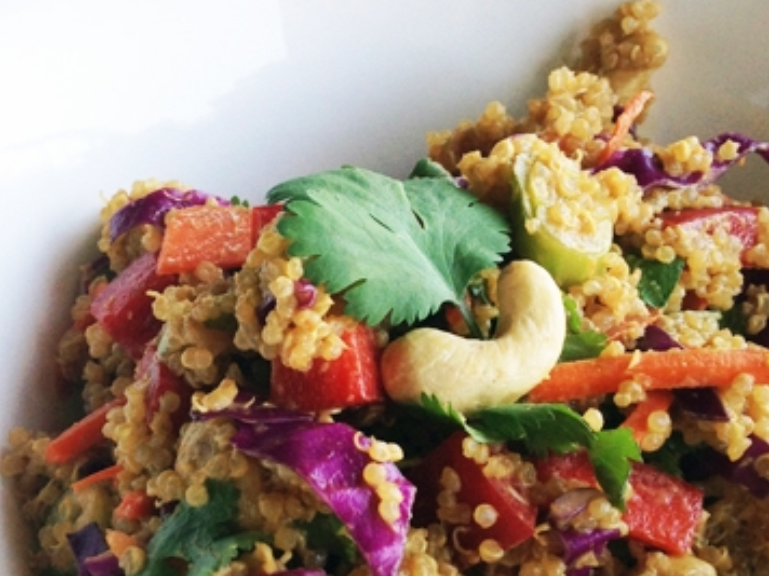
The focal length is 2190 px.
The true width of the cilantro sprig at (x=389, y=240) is 3cm.
